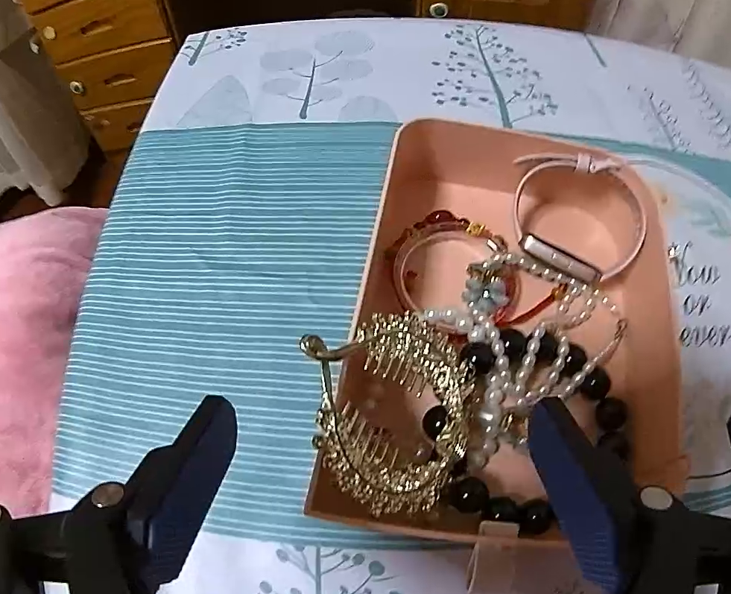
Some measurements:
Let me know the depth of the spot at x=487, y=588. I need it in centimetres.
approximately 13.2 cm
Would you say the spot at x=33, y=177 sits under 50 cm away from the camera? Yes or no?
no
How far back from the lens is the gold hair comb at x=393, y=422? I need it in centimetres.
approximately 18.5 cm
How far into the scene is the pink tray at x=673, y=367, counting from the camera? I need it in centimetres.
approximately 14.7 cm
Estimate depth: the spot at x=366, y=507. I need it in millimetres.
approximately 139 mm
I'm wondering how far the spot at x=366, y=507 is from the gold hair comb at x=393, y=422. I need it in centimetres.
approximately 5.0 cm
